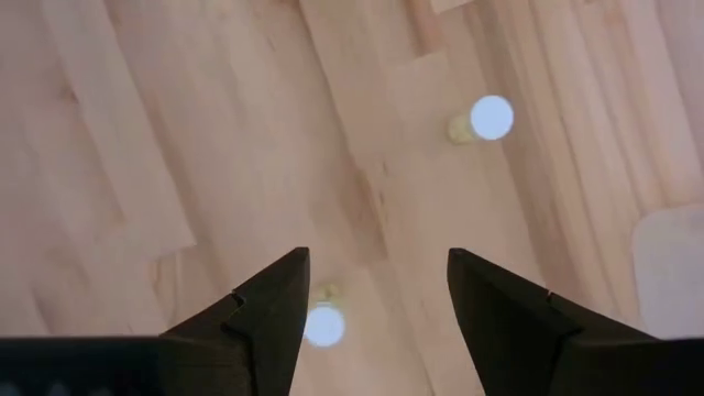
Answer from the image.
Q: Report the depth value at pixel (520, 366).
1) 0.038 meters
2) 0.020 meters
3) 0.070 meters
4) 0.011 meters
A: 3) 0.070 meters
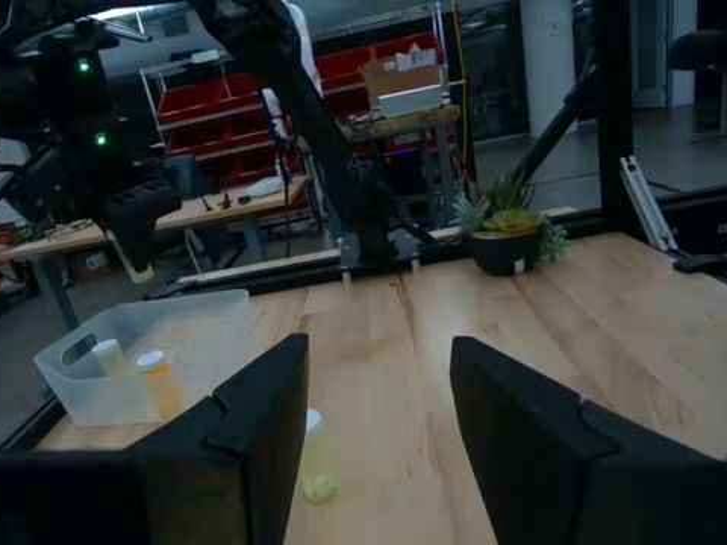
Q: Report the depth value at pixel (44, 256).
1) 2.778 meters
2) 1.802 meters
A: 1) 2.778 meters
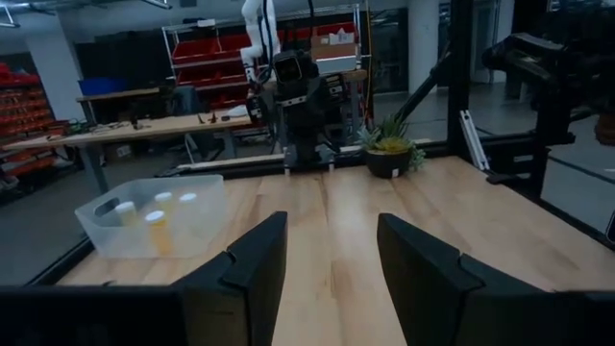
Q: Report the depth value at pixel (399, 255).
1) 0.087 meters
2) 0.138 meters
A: 1) 0.087 meters
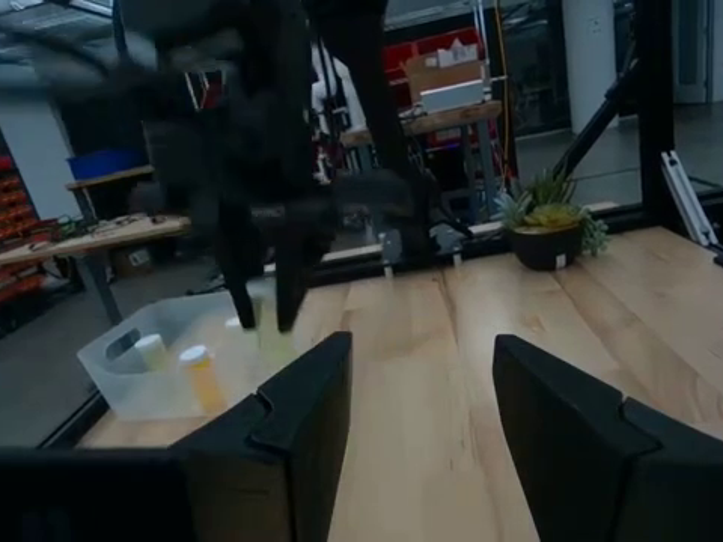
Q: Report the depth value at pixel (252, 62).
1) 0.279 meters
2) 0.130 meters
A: 1) 0.279 meters
